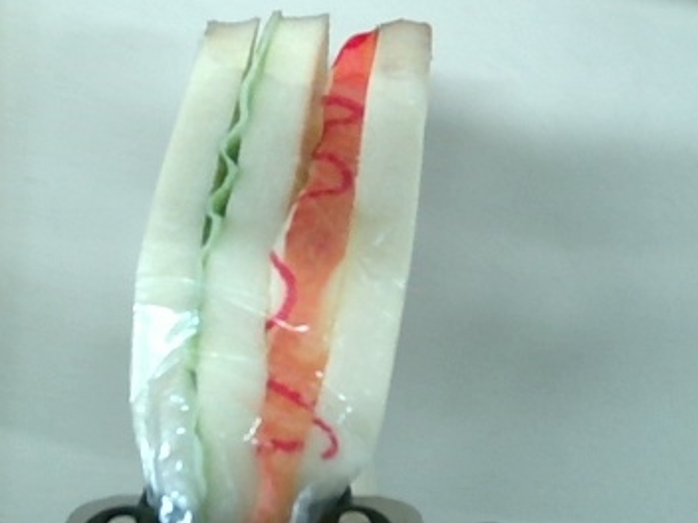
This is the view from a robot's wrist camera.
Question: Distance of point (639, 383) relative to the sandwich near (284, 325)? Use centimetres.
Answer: About 18.6cm apart.

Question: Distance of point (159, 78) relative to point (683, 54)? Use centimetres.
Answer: About 16.2cm apart.

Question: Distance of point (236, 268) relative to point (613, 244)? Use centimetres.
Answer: About 16.5cm apart.

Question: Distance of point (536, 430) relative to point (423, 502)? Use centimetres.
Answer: About 4.9cm apart.

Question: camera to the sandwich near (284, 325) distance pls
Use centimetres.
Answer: That's 12.6cm.

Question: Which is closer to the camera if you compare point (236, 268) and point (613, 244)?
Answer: Point (236, 268) is in front.

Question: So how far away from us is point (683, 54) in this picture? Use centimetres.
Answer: Approximately 23.5cm.

